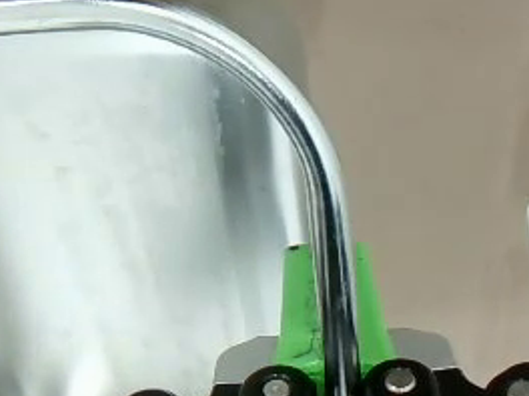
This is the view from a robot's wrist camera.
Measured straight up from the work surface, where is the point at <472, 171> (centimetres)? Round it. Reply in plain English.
Relative to the work surface, the height of the point at <472, 171> is 0 cm.
